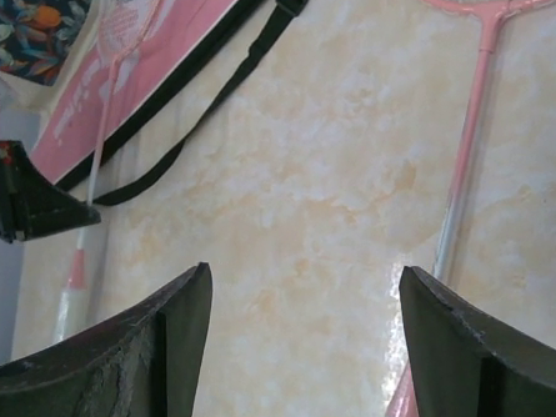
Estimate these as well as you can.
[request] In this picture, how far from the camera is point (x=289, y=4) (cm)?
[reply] 41 centimetres.
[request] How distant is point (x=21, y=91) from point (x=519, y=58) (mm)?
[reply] 679 millimetres.
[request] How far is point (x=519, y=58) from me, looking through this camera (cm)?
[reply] 28 centimetres.
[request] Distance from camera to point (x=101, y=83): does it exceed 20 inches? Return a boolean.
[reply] True
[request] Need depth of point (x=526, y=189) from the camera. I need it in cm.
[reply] 27 centimetres.
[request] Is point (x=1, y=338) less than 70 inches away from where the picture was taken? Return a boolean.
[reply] True
